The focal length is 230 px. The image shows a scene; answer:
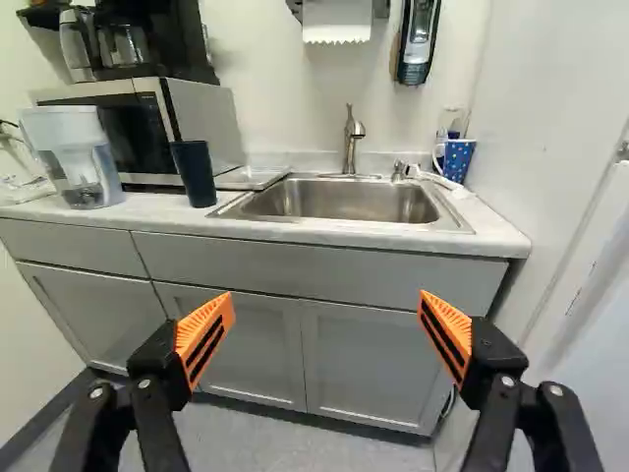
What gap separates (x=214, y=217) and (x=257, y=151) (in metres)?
0.59

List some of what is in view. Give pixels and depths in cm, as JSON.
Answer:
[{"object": "pitcher", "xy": [83, 166], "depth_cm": 58.6}, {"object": "sink", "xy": [334, 200], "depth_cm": 93.6}, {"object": "faucet", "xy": [351, 144], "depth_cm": 88.5}, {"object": "dark cup", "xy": [196, 173], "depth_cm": 59.7}, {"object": "table", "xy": [158, 221], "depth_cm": 57.7}]

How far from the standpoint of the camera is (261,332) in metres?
0.71

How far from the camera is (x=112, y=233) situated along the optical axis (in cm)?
61.7

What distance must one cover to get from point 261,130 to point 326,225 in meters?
0.73

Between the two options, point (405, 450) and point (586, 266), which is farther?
point (405, 450)

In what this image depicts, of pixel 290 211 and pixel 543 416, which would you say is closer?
pixel 543 416

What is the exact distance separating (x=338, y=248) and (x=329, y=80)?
746mm

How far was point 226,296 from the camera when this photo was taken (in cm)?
17.3

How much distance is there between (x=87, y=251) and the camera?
0.68m

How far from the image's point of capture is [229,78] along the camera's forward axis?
3.106ft

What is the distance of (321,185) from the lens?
0.93 meters

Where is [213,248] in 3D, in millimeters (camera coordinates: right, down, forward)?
(-270, 4, 581)

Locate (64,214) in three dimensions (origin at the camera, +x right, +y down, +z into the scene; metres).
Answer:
(-0.710, -0.088, 0.626)

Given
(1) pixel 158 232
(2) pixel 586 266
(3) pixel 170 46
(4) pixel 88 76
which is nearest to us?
(2) pixel 586 266

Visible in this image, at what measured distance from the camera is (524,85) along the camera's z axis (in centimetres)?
50.3

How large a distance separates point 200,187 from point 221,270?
8.98 inches

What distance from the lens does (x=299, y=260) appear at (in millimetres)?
550
